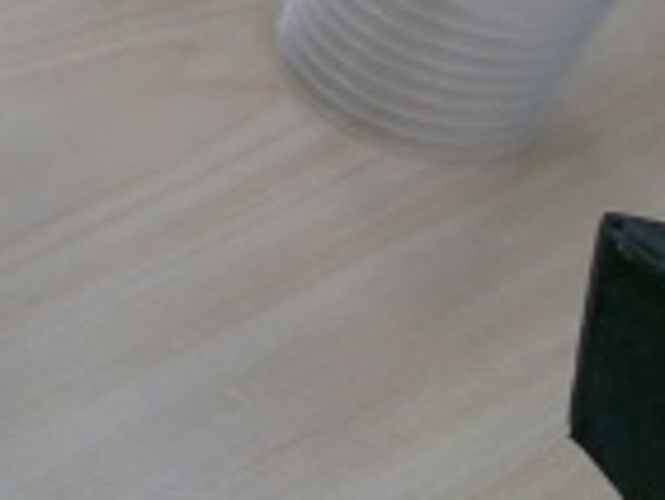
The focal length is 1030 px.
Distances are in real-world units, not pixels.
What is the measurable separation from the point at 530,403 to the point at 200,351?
0.064 m

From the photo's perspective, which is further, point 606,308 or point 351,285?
point 351,285

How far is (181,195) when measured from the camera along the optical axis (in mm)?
212

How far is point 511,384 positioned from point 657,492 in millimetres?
114

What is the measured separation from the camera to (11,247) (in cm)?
19.1

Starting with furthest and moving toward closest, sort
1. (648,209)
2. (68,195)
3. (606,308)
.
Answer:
(648,209)
(68,195)
(606,308)

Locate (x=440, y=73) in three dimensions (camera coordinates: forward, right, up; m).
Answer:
(0.225, 0.022, 0.038)

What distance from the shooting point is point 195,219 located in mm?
210

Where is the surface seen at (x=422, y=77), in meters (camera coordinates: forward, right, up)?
(0.227, 0.018, 0.037)

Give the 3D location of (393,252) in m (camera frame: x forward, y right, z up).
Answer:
(0.222, 0.011, 0.000)

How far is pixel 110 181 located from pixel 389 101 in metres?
0.064

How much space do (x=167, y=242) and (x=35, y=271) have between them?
2.8 cm

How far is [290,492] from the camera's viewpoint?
17.9 cm

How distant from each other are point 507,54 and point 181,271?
82mm

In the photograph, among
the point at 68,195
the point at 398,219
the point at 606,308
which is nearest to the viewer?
the point at 606,308

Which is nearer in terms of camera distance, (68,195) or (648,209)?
(68,195)

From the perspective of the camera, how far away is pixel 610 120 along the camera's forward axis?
273 millimetres

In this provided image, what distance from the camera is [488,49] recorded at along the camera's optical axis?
222 mm

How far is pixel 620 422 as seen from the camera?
101 millimetres

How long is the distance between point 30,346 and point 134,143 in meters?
0.057

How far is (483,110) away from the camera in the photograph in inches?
9.26

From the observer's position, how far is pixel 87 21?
0.238m

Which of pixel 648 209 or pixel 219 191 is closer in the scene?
pixel 219 191
